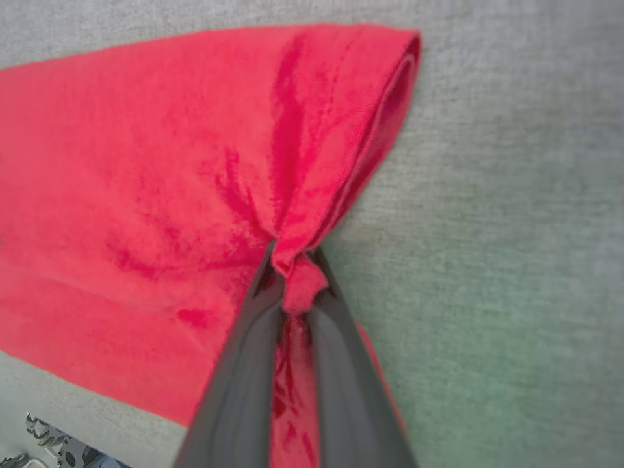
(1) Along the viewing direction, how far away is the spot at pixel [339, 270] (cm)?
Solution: approx. 10.2 centimeters
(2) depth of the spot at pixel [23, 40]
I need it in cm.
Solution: approx. 13.0 centimeters
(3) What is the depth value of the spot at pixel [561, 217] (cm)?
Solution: approx. 8.4 centimeters
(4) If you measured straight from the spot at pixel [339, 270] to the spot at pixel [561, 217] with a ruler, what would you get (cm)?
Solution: approx. 6.0 centimeters
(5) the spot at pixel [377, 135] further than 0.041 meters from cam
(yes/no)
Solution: yes
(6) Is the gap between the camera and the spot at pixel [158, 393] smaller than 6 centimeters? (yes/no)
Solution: no
